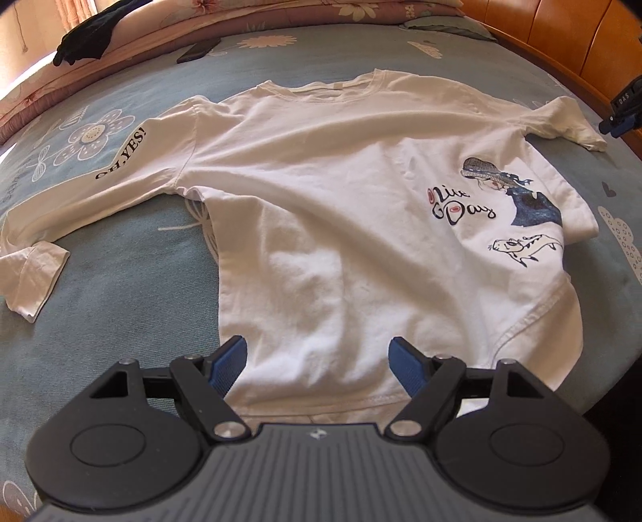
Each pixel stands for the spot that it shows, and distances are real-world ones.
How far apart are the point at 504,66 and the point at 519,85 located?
167 mm

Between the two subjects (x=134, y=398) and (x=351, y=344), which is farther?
(x=351, y=344)

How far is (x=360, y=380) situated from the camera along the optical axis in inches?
7.17

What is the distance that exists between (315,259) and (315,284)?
25 millimetres

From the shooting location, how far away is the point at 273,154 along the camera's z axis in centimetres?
30.3

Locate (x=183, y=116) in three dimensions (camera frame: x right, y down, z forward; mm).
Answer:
(-170, -196, 315)

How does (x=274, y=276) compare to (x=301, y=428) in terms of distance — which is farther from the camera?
(x=274, y=276)

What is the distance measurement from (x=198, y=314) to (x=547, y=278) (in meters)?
0.240

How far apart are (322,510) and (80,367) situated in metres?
0.252

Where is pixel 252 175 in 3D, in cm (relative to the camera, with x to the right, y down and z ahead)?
(-6.0, -8.8, 26.3)

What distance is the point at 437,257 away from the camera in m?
0.218

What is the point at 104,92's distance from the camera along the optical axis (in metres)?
0.518

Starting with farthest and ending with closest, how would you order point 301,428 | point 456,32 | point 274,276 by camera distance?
point 456,32
point 274,276
point 301,428

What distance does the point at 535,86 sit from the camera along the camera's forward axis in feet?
1.687

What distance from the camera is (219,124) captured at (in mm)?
330

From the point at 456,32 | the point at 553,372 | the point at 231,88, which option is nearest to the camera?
the point at 553,372

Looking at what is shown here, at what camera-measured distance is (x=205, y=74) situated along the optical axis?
47.3 centimetres

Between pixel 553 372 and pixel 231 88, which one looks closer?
pixel 553 372

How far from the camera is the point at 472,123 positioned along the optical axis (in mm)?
347

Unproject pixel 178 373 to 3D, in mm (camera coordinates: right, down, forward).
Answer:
(-43, 32, 83)

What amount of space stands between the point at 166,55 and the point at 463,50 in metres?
0.869

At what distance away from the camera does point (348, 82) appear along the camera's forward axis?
1.367ft

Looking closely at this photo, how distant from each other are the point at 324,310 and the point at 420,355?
0.095m
